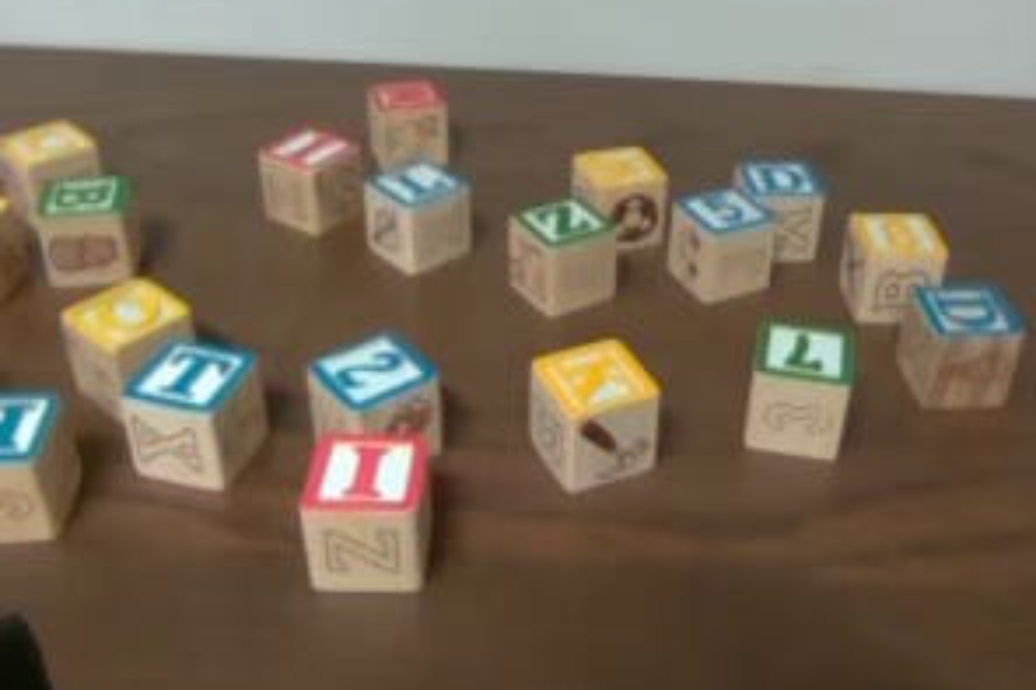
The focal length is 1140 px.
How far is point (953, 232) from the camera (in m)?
0.479
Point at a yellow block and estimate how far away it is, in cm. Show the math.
Location: (596, 376)
Edge pixels: (549, 390), (637, 366)
Apparent size = sqrt((637 - 549)^2 + (390 - 366)^2) = 91 px
True size: about 2.7 cm
Distance = focal length * true size / apparent size = 1140 * 2.7 / 91 = 33.8 cm
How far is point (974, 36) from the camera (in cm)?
58.7
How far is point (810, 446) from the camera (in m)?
0.354
